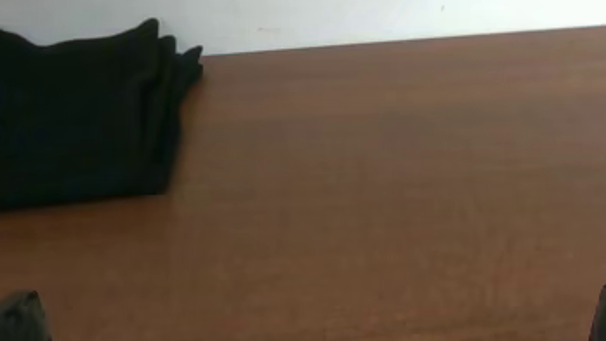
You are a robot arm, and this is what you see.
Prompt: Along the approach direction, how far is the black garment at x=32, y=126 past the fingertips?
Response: 13.7 inches.

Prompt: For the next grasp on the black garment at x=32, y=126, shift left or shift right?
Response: Left.

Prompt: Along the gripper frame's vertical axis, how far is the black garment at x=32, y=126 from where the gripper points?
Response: 5.5 inches down.

